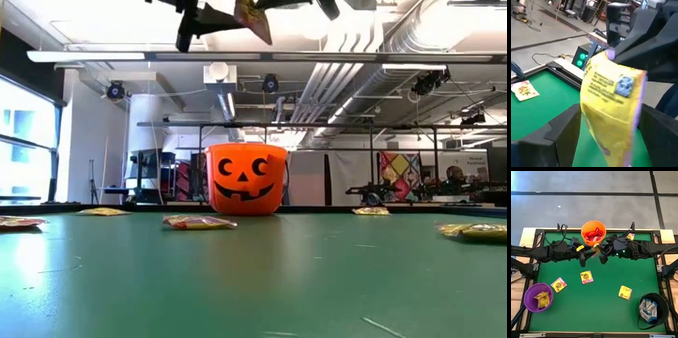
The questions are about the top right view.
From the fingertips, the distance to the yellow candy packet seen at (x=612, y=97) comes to 2 cm.
